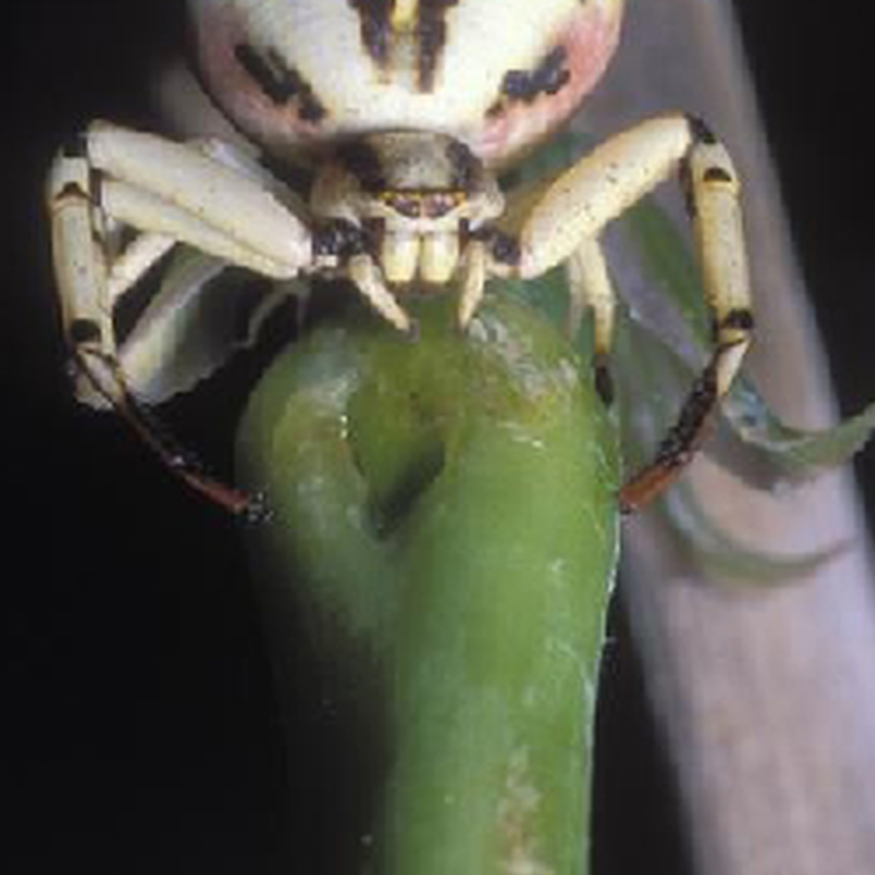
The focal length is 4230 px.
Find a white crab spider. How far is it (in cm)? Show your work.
Location: (393, 131)
Opposite edges: (50, 201), (701, 124)
Apparent span = √((701 − 50)² + (201 − 124)²) = 656 px
Physical span ≈ 1.2 cm
Distance = focal length × physical span ÷ apparent span = 4230 × 1.2 ÷ 656 = 7.7 cm
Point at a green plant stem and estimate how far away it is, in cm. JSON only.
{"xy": [456, 764], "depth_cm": 6.5}
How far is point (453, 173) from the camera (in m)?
0.08
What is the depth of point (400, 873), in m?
0.06
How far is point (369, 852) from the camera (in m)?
0.07
